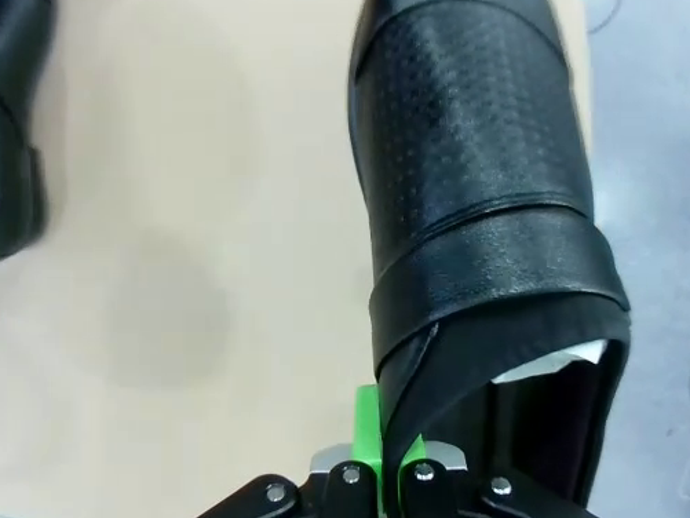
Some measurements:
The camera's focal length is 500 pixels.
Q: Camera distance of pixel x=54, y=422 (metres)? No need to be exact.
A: 0.37 metres
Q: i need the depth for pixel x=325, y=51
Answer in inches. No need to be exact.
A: 13 inches
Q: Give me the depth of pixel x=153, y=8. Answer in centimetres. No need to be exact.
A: 32 centimetres
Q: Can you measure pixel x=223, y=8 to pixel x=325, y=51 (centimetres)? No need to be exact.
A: 8 centimetres
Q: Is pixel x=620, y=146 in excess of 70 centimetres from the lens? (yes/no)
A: yes
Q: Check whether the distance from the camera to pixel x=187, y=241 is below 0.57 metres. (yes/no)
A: yes
